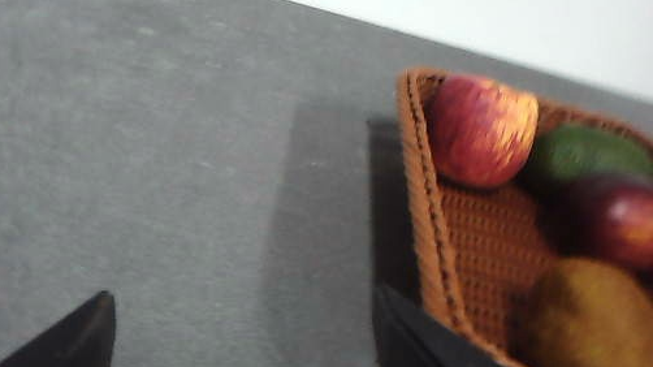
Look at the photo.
Question: Was the camera aimed too far left to have the green fruit seen at (582, 154) centred? Return JSON.
Answer: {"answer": "yes"}

Question: In OpenGL-style texture coordinates with v = 0 at the bottom of the image, which has the smaller v, the green fruit seen at (582, 154) or the golden fruit seen at (591, 326)? Return JSON.
Answer: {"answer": "the golden fruit"}

Question: Suppose the image is cut in two down the middle and only the right piece is saved. Is the golden fruit seen at (591, 326) in the saved piece? Return JSON.
Answer: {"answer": "yes"}

Question: If the photo were read like a map with north at the top, which of the golden fruit seen at (591, 326) or the green fruit seen at (582, 154) would be further north? Return JSON.
Answer: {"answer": "the green fruit"}

